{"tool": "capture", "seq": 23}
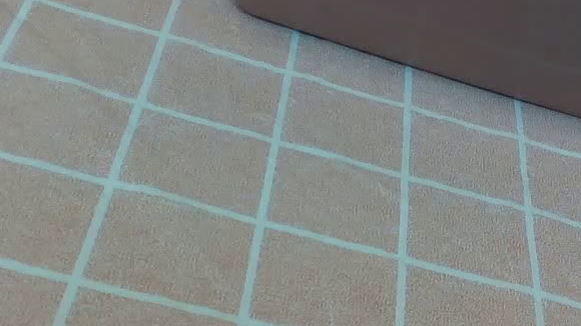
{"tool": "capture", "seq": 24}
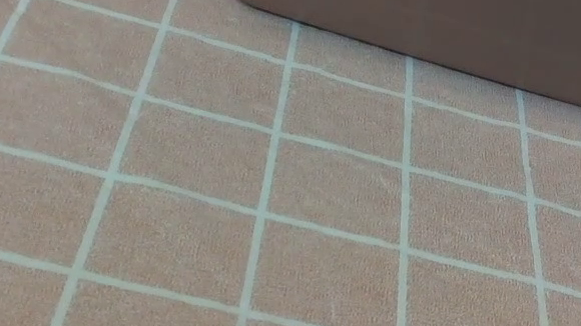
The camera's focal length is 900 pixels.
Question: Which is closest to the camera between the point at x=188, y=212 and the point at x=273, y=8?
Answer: the point at x=188, y=212

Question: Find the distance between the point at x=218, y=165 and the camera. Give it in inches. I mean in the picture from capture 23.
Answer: 11.8 inches

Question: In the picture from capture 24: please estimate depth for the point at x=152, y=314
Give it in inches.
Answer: 9.8 inches

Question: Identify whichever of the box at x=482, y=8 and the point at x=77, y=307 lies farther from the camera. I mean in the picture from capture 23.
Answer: the box at x=482, y=8

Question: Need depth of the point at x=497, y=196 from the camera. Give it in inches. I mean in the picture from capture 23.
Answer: 12.8 inches

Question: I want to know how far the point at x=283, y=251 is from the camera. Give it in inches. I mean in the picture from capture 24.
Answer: 10.9 inches

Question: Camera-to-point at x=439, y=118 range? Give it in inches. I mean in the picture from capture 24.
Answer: 13.6 inches

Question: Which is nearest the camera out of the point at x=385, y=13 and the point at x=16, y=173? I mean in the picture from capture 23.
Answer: the point at x=16, y=173

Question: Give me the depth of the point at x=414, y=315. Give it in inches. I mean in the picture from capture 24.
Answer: 10.7 inches

